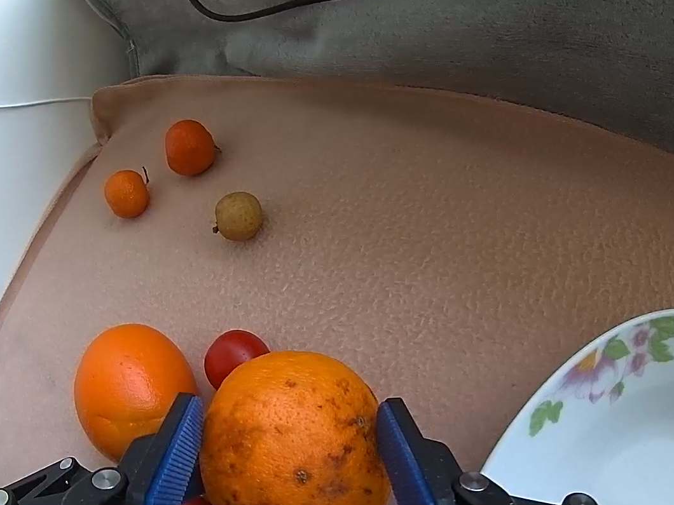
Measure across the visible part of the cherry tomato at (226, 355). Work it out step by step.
Physical size ~ 2.9 cm
Endpoints: (205, 371), (255, 335)
Apparent size = sqrt((255 - 205)**2 + (371 - 335)**2) = 62 px
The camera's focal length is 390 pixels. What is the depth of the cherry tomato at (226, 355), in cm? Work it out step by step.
Distance = focal length * physical size / apparent size = 390 * 2.9 / 62 = 18.2 cm
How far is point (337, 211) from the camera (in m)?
0.205
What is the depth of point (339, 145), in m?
0.220
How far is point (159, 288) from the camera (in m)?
0.242
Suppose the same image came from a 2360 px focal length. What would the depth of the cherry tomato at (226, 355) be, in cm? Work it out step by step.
Distance = focal length * physical size / apparent size = 2360 * 2.9 / 62 = 110.4 cm
